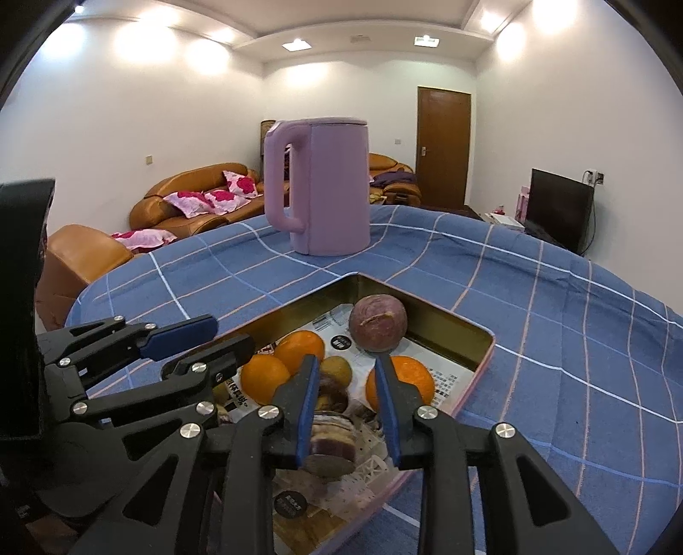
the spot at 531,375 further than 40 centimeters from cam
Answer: nope
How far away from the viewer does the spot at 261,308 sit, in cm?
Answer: The spot at 261,308 sits about 27.2 centimeters away.
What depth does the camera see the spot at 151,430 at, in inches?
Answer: Somewhere near 2.4 inches.
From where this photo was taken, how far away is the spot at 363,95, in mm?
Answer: About 3248 millimeters.
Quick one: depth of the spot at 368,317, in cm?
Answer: Depth: 19.8 centimeters.
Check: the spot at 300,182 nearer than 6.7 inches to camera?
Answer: nope
